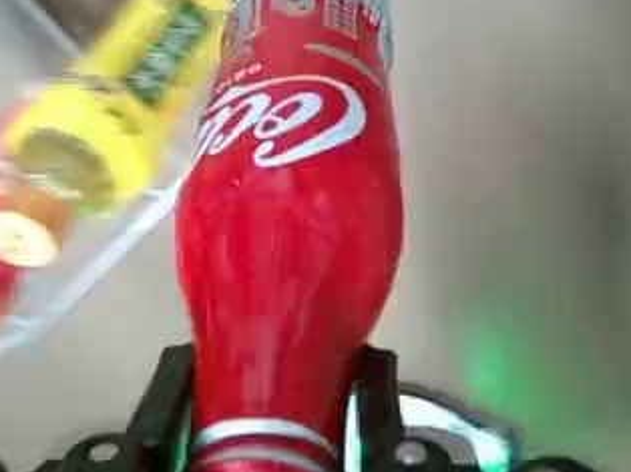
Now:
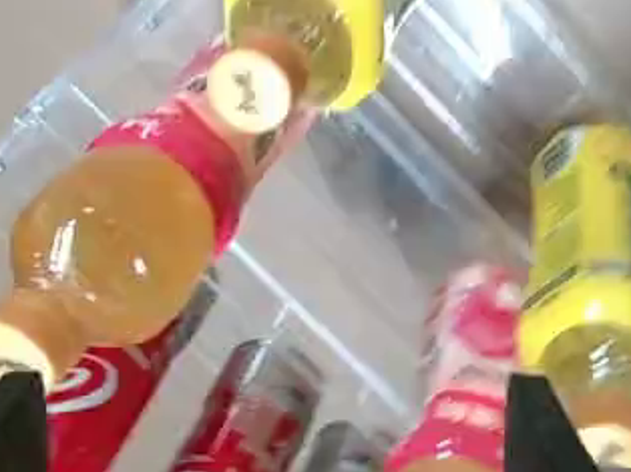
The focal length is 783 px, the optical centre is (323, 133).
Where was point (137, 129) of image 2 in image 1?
out of view
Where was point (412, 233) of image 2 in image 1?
[41, 52]
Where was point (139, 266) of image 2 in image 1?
out of view
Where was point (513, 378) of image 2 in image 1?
on the gripper
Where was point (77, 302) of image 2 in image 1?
out of view
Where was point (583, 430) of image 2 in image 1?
out of view
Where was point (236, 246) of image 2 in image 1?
out of view
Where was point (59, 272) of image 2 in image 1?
out of view
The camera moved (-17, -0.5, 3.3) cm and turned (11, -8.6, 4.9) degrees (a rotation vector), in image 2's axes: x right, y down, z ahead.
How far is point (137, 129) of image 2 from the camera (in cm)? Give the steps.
Same point in image 1: out of view, so can't triangulate
Estimated depth ~ 28.5 cm
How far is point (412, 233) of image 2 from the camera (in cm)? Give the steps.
Same point in image 1: (41, 52)
Lens distortion: small
Without the rotation = (41, 52) rotated by (-11, 8.6, -4.9) degrees = (168, 222)
Shift in x = 168 - 412 = -244 px
Pixels from centre = 168 - 323 = -155 px
Depth = (focal length * move right - pixels from centre * move ahead) / shift = (783 * (-17) - (-155) * 3.3) / (-244) = (-13311 - (-511.5)) / (-244) = -12799.5 / (-244) = 52.5 cm
